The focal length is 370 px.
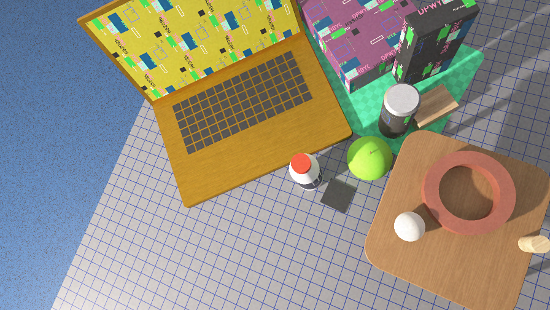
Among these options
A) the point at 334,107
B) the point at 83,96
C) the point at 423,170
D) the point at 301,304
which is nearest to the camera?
the point at 423,170

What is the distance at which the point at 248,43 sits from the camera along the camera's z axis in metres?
0.72

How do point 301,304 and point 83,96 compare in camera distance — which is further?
point 83,96

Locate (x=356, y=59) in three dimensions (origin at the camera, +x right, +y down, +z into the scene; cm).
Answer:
(14.2, -16.6, 65.3)

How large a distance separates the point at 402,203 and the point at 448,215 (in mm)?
62

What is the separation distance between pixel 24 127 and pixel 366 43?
5.400 feet

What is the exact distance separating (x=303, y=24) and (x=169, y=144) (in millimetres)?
362

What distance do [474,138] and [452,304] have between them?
0.28 meters

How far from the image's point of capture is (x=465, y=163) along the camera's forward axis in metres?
0.51

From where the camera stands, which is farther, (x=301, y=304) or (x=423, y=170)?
(x=301, y=304)

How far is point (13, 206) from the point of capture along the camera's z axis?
1.60 m

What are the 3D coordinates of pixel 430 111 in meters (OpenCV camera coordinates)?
(0.264, -0.073, 0.632)

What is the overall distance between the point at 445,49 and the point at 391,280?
15.03 inches

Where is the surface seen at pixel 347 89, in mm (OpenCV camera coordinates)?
(136, -122, 697)

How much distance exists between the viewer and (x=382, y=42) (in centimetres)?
65.0

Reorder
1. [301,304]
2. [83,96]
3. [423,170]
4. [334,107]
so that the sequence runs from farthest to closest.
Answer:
1. [83,96]
2. [334,107]
3. [301,304]
4. [423,170]

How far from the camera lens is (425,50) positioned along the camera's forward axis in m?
0.56

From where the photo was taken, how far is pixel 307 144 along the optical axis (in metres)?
0.69

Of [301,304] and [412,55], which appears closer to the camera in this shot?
[412,55]

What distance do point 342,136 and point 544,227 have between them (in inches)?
13.77

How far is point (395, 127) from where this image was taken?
0.60 m

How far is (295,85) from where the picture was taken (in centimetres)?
71.4

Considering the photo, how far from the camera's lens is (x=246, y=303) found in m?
0.66
